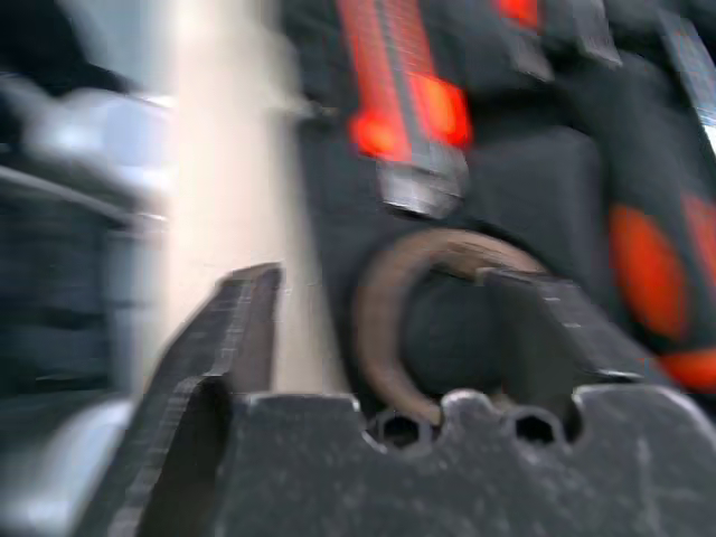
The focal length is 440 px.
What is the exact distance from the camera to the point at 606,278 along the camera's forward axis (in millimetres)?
113

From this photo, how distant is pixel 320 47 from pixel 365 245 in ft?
0.229

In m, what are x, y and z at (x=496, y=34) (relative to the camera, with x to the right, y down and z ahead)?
(0.042, -0.069, 0.134)

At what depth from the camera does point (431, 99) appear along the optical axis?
13.1cm

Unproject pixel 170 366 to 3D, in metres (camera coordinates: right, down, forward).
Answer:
(-0.027, 0.015, 0.064)

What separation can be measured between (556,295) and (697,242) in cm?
5.6

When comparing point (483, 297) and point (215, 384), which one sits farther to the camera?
point (483, 297)

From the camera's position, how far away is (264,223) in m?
0.153

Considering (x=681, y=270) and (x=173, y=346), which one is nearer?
(x=173, y=346)

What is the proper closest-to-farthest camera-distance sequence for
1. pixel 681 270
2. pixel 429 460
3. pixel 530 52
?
pixel 429 460 → pixel 681 270 → pixel 530 52

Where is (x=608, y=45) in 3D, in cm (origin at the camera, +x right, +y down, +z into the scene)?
(7.4, -6.4, 13.0)

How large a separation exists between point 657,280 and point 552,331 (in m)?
0.057

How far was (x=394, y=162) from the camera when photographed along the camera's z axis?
128 millimetres

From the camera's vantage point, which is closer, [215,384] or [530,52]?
[215,384]

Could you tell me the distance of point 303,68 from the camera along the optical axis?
0.476ft

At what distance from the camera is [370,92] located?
0.134 m

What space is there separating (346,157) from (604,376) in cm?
9.4

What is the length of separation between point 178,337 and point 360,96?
0.313ft

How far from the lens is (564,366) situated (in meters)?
0.069

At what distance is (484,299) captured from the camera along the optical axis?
0.118 m

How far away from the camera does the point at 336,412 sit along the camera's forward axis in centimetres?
5.6

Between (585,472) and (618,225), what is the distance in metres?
0.087

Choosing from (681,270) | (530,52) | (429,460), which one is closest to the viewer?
(429,460)
